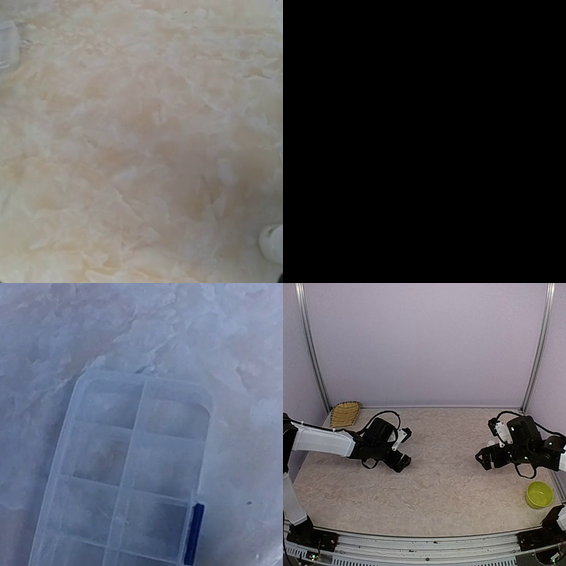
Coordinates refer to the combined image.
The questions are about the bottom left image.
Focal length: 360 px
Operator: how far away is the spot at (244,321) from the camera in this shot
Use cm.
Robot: approx. 18.4cm
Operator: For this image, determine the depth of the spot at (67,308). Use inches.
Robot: approx. 8.1in
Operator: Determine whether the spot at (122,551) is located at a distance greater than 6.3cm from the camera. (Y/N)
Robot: Y
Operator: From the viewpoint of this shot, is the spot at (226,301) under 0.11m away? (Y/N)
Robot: N
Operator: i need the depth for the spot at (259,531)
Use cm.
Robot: approx. 14.7cm
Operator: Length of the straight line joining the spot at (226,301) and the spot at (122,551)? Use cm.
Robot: approx. 14.4cm
